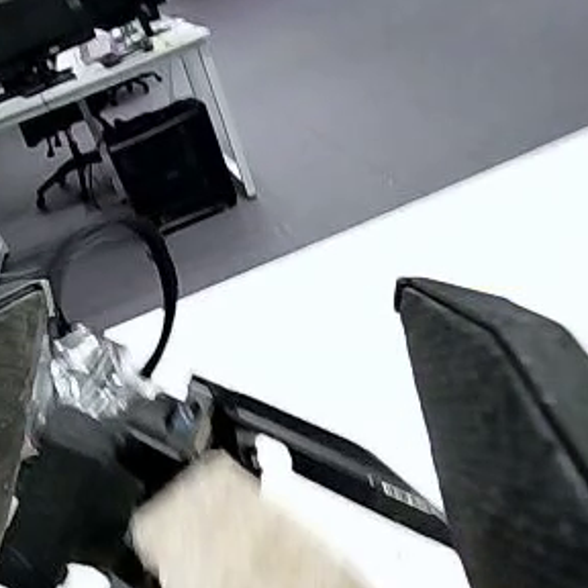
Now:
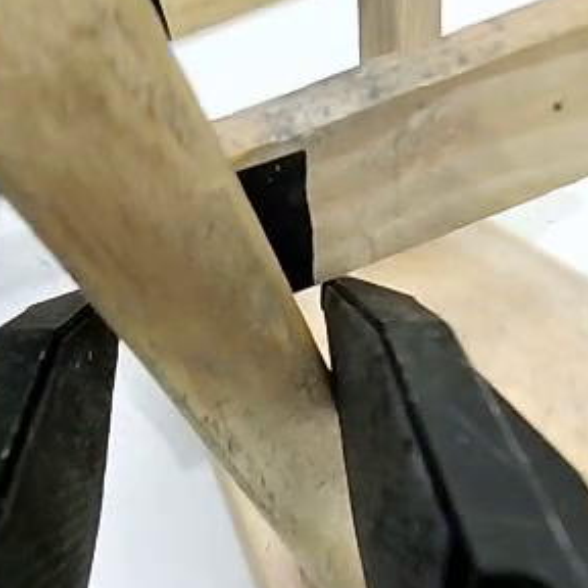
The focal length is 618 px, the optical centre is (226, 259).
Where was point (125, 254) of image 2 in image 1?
moved
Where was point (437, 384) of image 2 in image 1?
on the gripper
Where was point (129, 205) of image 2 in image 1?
moved
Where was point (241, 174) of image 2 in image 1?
moved
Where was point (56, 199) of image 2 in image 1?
moved
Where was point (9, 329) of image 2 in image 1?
on the gripper
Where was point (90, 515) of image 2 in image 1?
on the gripper
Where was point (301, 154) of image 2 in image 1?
moved
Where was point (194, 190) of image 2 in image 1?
moved
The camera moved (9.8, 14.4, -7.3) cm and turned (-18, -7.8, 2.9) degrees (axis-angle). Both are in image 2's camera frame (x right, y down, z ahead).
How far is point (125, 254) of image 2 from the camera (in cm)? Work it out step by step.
Match in image 1: it moved, so can't triangulate
Depth ≈ 7.0 cm
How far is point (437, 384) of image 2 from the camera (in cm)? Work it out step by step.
Match in image 1: it moves with the camera, so can't triangulate
Depth ≈ 6.5 cm
